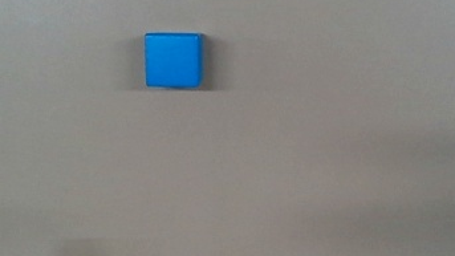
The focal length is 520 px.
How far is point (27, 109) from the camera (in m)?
0.545
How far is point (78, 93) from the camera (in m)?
0.540
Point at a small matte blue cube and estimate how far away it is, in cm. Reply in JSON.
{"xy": [173, 53], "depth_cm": 48.0}
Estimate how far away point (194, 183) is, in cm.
56.3
